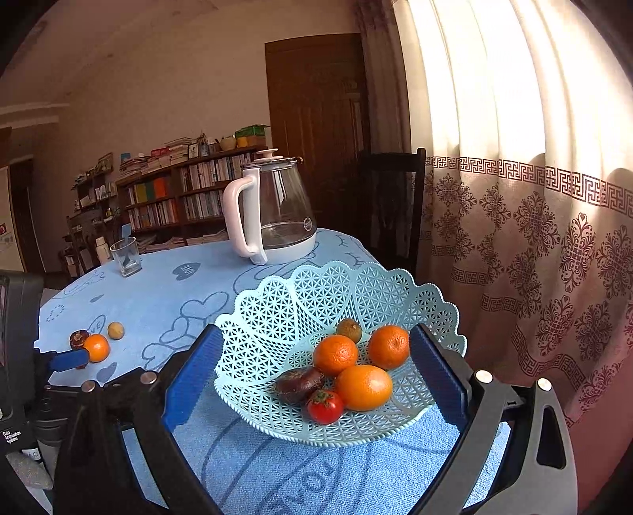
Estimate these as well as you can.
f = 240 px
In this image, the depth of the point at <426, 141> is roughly 1.007 meters.
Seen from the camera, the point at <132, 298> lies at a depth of 0.349 meters.
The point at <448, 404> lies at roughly 0.065 meters from the camera.
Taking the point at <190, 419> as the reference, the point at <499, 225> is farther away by 0.360 meters.
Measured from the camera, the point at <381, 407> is 0.158 meters away.
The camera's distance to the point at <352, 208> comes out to 2.022 meters.
